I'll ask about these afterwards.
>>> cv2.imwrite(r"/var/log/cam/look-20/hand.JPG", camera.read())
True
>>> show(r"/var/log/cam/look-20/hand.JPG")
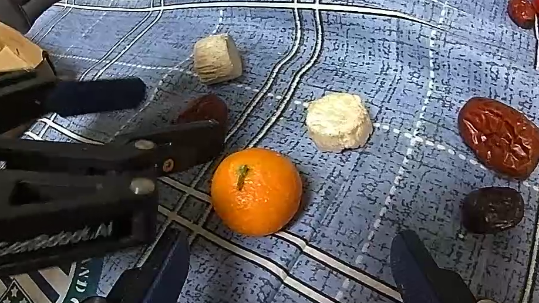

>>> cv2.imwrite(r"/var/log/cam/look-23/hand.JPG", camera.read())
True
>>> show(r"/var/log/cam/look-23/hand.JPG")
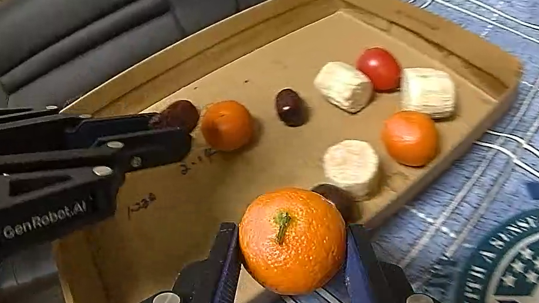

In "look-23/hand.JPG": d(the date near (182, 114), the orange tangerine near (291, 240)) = 4.4 in
